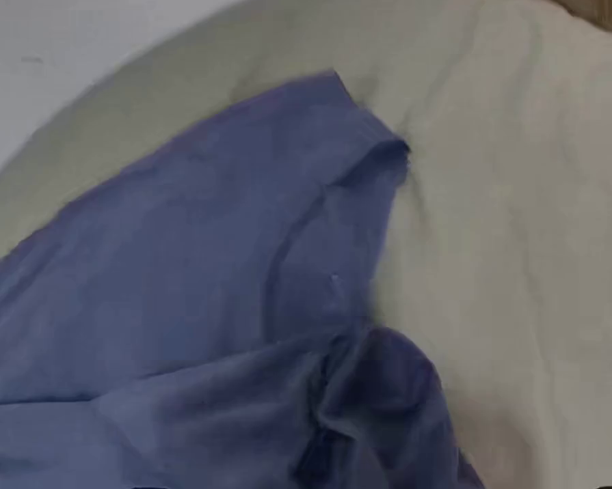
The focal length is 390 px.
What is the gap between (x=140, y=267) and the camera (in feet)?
0.874

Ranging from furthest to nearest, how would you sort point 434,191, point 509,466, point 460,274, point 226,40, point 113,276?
1. point 226,40
2. point 113,276
3. point 434,191
4. point 460,274
5. point 509,466

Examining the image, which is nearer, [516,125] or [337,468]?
[337,468]

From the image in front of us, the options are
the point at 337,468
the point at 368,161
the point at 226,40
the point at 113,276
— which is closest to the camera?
the point at 337,468

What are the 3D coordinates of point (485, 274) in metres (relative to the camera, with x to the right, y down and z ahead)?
(0.082, 0.012, 0.166)

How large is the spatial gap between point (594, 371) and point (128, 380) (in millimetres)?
242

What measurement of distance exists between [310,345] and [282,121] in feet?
0.631

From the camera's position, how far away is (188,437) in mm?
170

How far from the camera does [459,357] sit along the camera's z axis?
0.147 metres

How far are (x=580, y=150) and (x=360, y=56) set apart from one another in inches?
8.91

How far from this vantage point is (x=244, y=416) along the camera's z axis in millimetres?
164

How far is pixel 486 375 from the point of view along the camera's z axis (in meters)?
0.138

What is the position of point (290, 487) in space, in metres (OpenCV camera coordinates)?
(-0.010, 0.102, 0.143)

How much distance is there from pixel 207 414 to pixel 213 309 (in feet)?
0.189

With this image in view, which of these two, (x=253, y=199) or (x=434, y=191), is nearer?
(x=434, y=191)

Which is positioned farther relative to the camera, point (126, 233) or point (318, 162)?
point (126, 233)

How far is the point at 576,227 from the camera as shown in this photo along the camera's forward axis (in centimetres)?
16.1

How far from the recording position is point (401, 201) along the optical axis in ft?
0.693

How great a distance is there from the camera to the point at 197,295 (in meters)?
0.220

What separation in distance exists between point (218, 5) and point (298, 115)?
661 mm

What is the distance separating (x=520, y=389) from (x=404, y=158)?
0.152 metres

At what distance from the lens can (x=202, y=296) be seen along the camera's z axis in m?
0.218

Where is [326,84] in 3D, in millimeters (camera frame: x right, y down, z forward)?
(13, -134, 311)
